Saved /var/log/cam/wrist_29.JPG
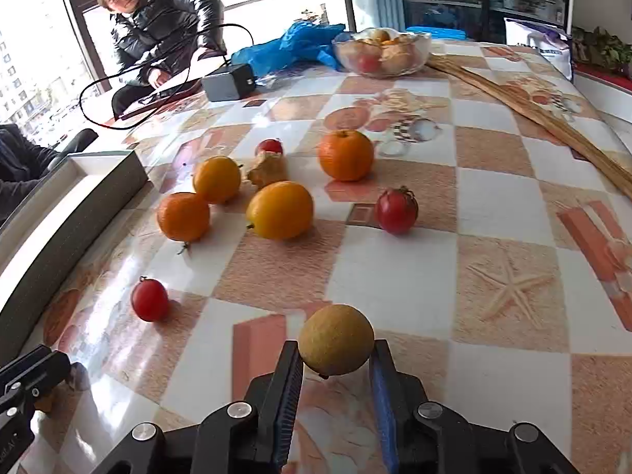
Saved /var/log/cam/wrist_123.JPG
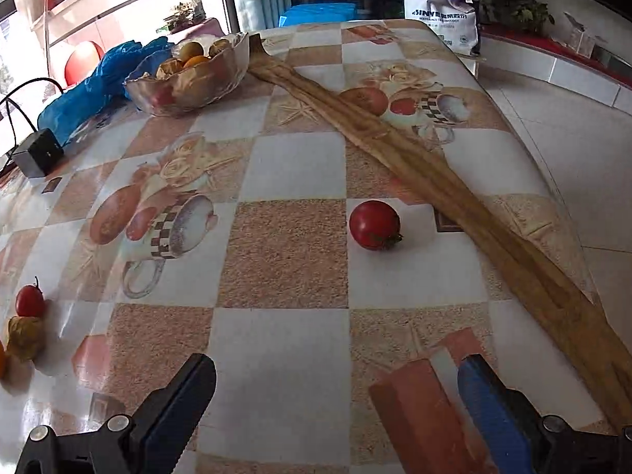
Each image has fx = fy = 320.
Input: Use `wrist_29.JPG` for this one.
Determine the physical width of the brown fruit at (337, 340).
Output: Around 2.6 centimetres.
